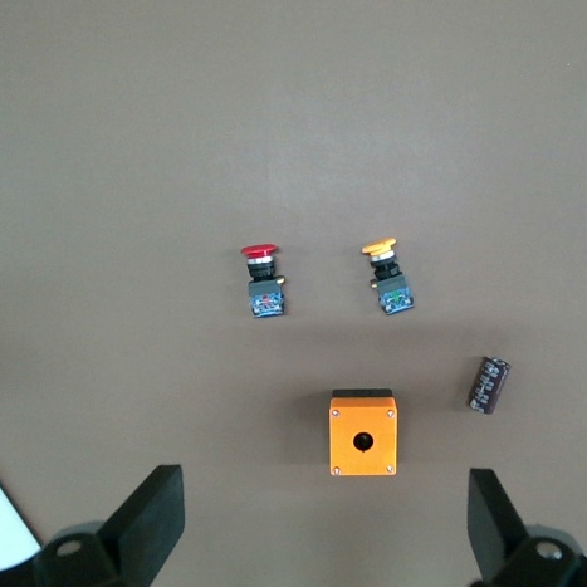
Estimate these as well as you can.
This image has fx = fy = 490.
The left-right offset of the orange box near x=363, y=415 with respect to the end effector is 15mm to the right.
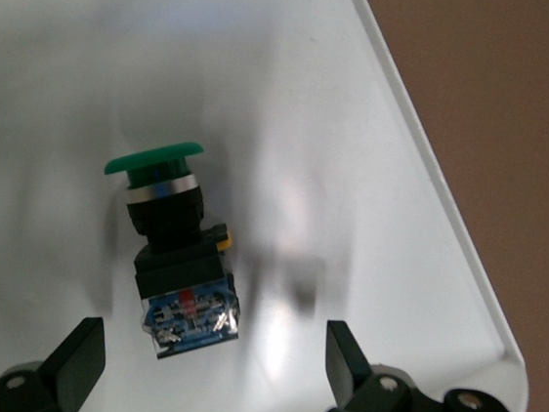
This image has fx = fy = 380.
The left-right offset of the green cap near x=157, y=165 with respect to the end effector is 22mm to the left.
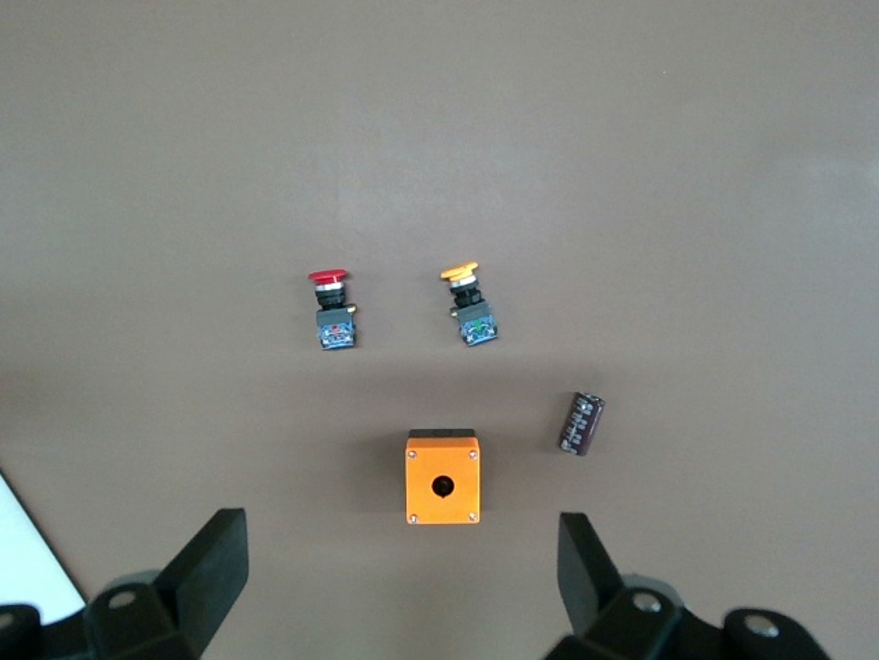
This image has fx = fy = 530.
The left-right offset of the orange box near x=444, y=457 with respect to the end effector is 15mm to the right.
